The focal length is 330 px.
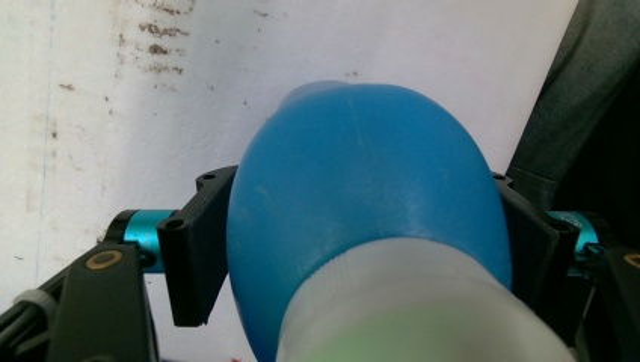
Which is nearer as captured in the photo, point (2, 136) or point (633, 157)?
point (2, 136)

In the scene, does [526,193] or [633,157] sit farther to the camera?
[526,193]

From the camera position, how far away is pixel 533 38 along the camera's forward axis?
0.203 metres

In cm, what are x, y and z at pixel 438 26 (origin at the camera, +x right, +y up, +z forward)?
(7.2, 9.5, 19.9)

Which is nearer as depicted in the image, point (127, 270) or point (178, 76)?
point (127, 270)

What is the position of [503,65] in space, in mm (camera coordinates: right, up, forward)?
(116, 73, 206)

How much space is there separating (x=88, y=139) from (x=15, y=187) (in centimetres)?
6.0

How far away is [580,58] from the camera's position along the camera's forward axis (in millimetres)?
292

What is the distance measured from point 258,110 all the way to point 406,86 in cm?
9.5

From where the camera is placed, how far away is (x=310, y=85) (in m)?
0.203

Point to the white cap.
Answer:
[408,309]

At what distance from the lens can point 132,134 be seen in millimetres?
207

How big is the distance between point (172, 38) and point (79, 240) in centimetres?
15.1

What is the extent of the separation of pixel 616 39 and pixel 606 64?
0.020 metres

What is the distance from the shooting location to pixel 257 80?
0.664 ft

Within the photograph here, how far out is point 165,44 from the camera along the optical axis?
0.639 feet

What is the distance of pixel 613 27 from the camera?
0.928 feet

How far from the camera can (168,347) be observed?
0.813 ft
